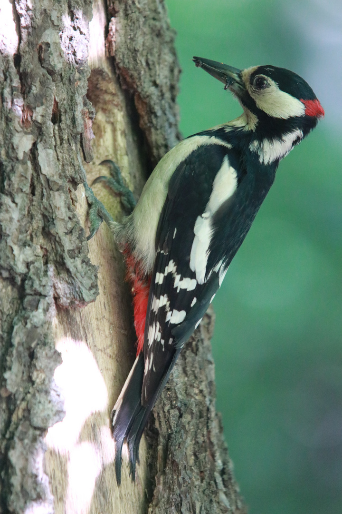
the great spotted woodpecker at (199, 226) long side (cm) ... 21.5
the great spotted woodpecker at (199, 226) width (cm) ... 7.1
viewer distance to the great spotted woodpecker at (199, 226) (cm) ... 29.9
